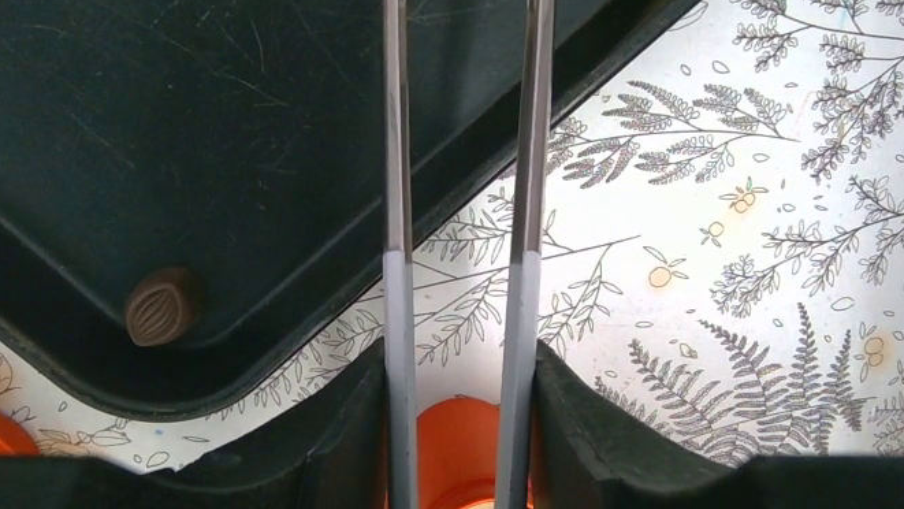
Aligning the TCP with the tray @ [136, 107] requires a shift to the left.
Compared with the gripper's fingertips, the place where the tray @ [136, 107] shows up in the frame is higher.
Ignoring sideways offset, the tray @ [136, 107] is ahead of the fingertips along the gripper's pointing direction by 7.1cm.
